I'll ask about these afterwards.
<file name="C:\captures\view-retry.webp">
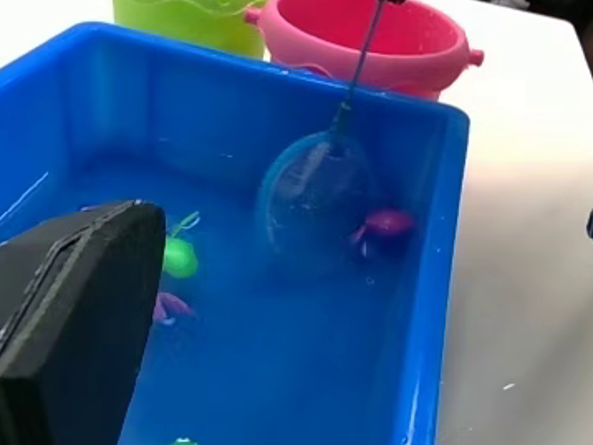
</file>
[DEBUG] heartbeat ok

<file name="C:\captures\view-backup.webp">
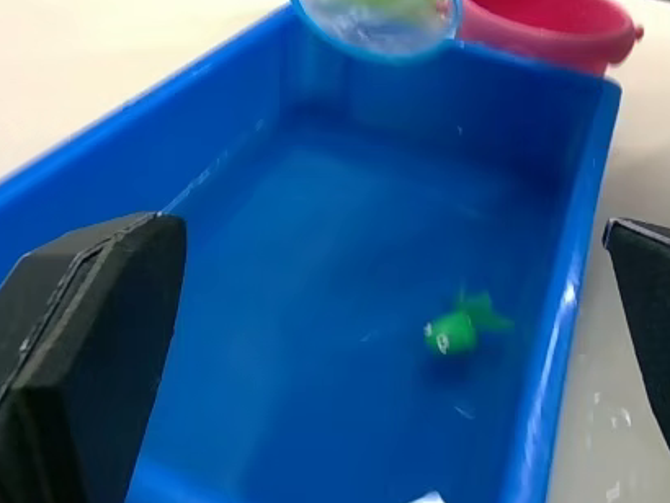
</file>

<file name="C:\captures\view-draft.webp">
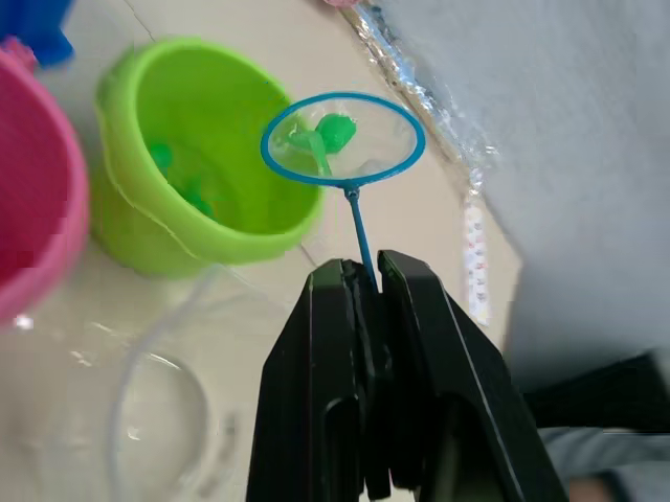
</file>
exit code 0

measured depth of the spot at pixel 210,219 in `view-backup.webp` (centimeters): 30.3
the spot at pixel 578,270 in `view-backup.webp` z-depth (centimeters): 20.1
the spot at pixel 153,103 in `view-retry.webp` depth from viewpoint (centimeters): 31.2
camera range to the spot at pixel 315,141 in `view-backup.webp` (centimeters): 35.3
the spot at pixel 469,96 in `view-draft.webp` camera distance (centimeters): 59.1
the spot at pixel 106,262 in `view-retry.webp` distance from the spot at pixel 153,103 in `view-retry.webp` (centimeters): 24.8
